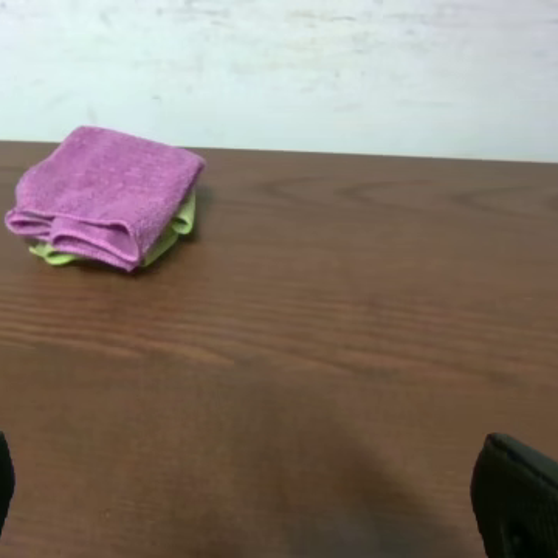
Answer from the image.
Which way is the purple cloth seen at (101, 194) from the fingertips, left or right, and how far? 11 cm to the left
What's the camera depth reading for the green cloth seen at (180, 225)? About 42 cm
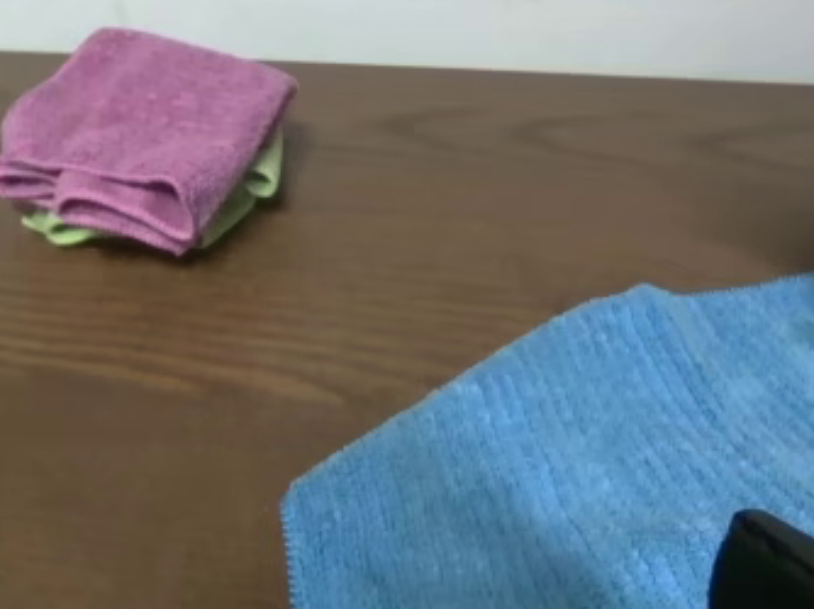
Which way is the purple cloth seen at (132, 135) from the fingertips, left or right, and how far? 11 cm to the left
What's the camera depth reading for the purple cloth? About 40 cm
